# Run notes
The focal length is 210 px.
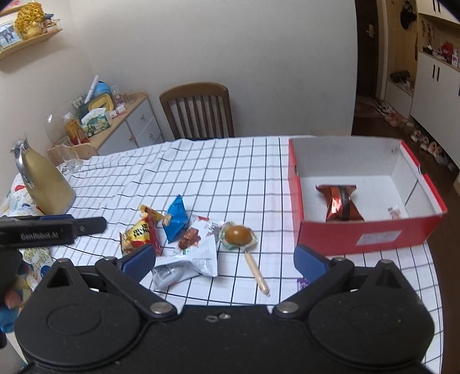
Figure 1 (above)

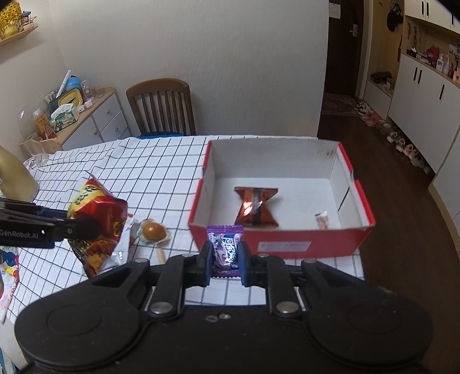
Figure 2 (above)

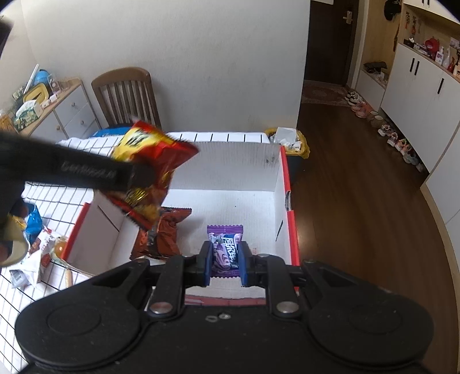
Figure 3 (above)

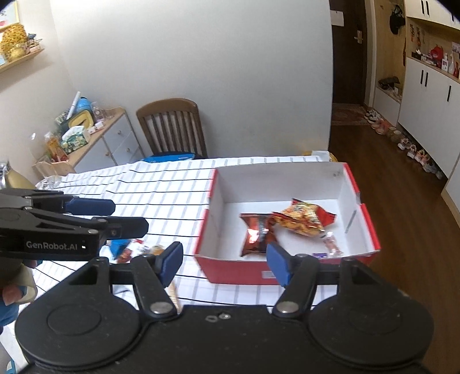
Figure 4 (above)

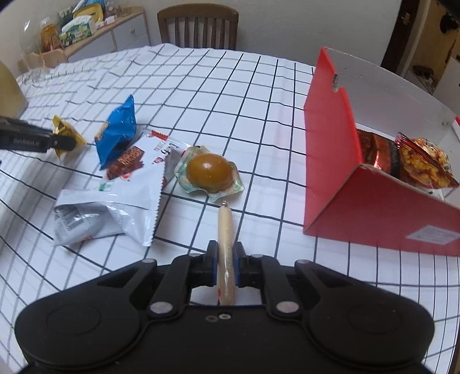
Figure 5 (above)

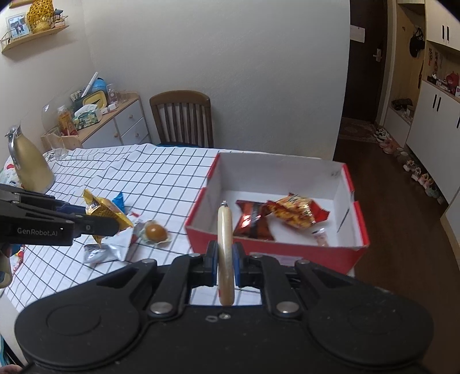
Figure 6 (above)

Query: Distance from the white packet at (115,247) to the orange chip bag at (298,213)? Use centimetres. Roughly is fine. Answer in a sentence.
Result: I'd say 35 cm.
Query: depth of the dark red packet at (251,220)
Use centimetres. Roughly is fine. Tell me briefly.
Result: Roughly 39 cm.
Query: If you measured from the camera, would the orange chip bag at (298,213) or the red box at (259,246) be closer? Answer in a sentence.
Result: The red box is nearer the lens.
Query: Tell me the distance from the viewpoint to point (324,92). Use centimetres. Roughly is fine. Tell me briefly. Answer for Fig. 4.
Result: 105 cm.
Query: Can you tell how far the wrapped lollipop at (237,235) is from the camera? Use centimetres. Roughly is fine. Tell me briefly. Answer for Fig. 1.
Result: About 37 cm.
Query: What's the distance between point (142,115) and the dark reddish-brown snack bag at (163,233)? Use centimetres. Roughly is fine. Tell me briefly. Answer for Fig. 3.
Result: ~105 cm
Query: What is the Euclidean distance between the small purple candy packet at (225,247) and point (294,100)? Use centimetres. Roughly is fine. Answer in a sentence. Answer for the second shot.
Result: My estimate is 126 cm.
